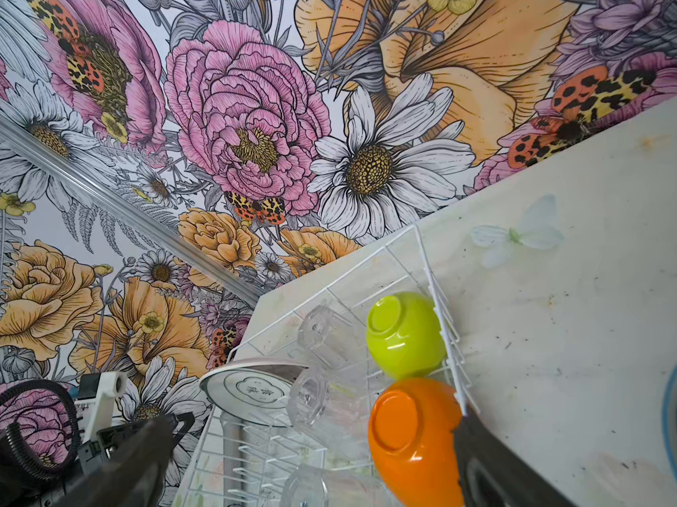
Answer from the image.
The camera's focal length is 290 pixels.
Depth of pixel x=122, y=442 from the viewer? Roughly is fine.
approximately 291 millimetres
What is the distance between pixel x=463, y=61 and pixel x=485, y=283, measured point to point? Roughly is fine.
approximately 267 millimetres
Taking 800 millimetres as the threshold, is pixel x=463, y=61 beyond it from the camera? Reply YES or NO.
NO
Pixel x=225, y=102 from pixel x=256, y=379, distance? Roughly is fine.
approximately 444 millimetres
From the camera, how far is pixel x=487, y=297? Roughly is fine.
approximately 374 millimetres
